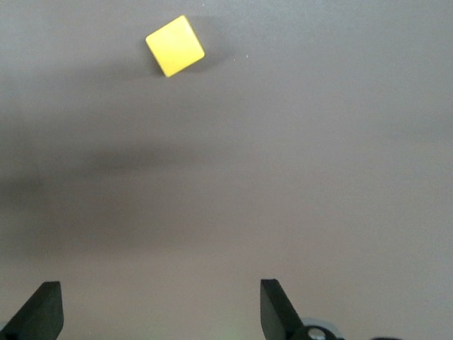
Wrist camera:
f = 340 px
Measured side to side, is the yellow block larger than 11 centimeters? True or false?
False.

